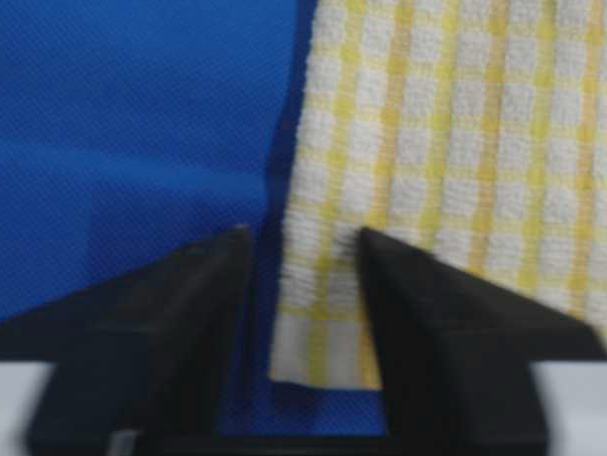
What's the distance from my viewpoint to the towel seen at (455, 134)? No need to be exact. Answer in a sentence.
In camera coordinates, the towel seen at (455, 134) has a depth of 16 cm.
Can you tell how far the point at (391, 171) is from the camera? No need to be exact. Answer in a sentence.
Relative to the camera, the point at (391, 171) sits at a depth of 16 cm.
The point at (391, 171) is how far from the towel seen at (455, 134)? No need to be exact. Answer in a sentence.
distance from the towel seen at (455, 134) to the point at (391, 171) is roughly 2 cm
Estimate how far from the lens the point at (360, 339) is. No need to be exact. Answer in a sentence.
Relative to the camera, the point at (360, 339) sits at a depth of 16 cm.
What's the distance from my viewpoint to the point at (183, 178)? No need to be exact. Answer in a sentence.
The point at (183, 178) appears at a camera distance of 16 cm.
